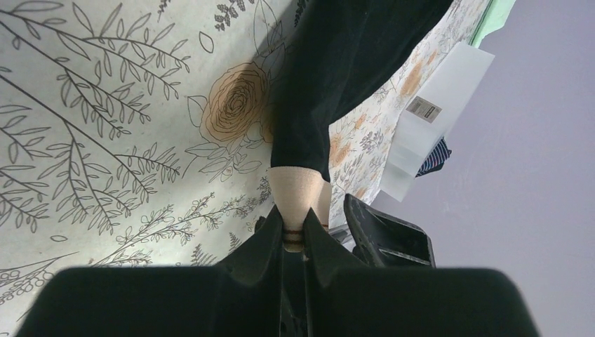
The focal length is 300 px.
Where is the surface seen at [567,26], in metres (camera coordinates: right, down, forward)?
(0.582, -0.316, 0.650)

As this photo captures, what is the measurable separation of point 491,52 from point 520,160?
26.0 cm

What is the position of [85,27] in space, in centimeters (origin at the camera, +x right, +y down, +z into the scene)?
(-5.3, -3.6, 7.4)

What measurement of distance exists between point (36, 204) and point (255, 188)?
0.120 m

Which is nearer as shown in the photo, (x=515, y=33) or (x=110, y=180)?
(x=110, y=180)

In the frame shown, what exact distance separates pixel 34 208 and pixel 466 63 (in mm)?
519

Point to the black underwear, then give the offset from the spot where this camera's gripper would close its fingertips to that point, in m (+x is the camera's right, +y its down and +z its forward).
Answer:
(337, 63), offset (0.020, -0.069, -0.009)

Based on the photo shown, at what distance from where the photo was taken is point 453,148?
0.725 metres

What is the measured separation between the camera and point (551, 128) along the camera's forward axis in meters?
0.651

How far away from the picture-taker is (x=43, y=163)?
0.276 ft

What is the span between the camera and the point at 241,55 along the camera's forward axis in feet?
0.398

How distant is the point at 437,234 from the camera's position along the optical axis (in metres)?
0.732

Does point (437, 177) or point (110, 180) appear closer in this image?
point (110, 180)

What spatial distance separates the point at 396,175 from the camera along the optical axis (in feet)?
1.871

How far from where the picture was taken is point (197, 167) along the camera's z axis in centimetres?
13.9

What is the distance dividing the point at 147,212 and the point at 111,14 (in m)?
0.080

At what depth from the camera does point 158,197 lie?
129 millimetres

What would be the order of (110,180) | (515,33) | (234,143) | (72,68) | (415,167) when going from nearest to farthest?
(72,68) → (110,180) → (234,143) → (415,167) → (515,33)
